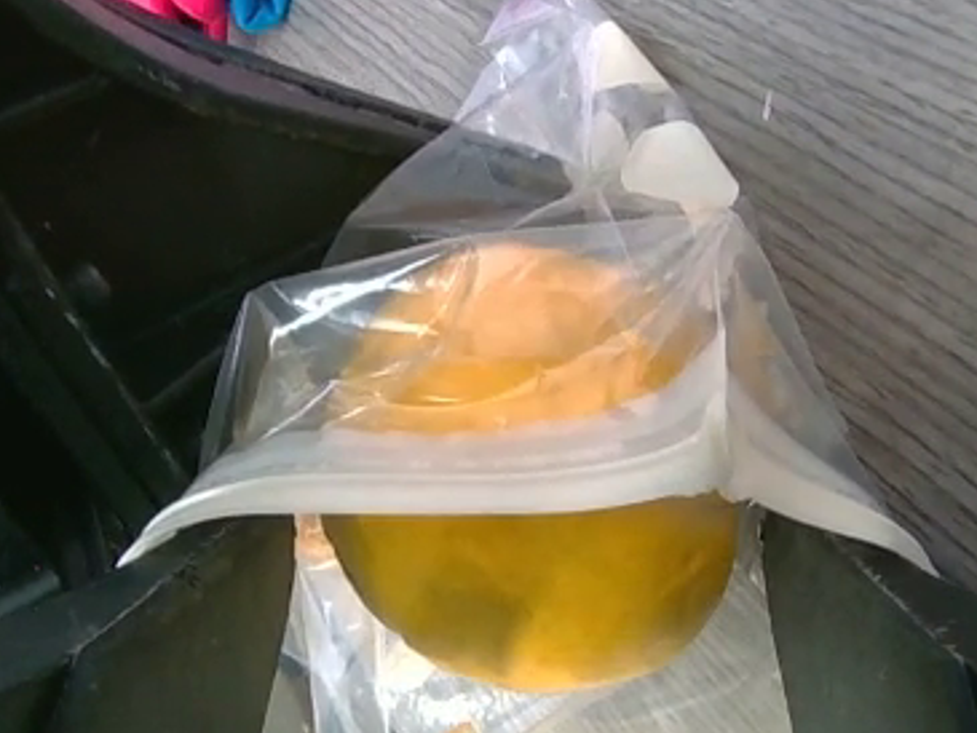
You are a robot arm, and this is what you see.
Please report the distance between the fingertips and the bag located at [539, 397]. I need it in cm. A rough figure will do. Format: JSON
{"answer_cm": 4}
